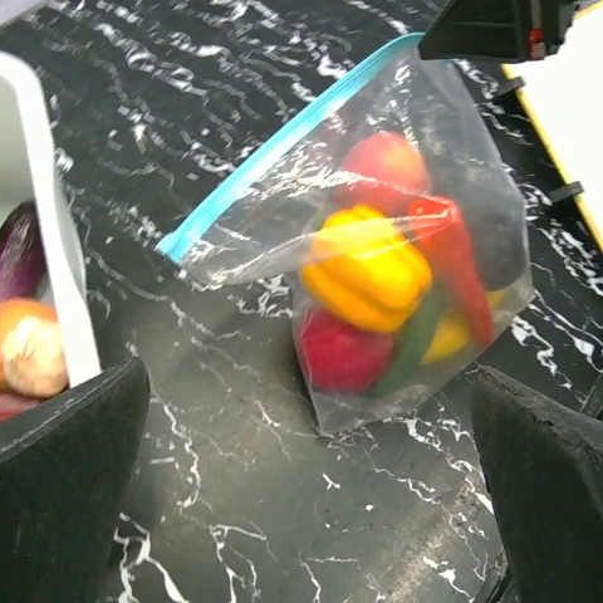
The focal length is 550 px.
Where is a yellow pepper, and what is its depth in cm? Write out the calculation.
Position in the image: (364, 275)
Endpoints: (317, 233), (414, 307)
Apparent size = sqrt((414 - 317)^2 + (307 - 233)^2) = 122 px
Physical size: about 8.1 cm
Distance = focal length * physical size / apparent size = 550 * 8.1 / 122 = 36.5 cm
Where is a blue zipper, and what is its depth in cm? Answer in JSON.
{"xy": [176, 244], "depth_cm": 32.3}
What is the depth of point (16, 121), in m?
0.389
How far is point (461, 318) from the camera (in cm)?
41.2
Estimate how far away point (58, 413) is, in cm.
10.2
